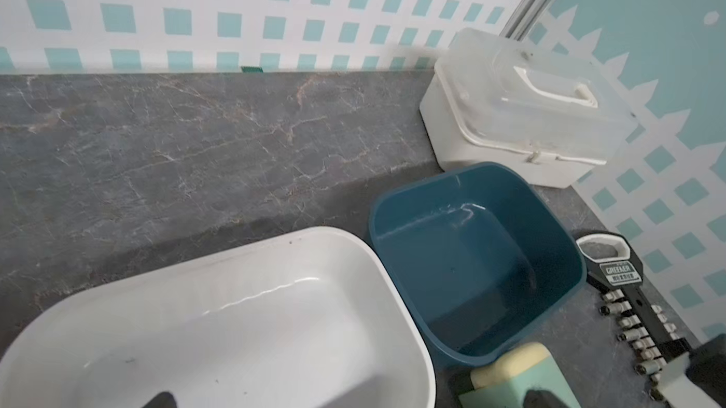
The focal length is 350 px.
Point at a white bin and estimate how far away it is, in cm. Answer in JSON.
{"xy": [520, 107], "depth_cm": 40.9}
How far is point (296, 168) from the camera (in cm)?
40.4
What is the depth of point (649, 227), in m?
0.57
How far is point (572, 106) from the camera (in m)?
0.43
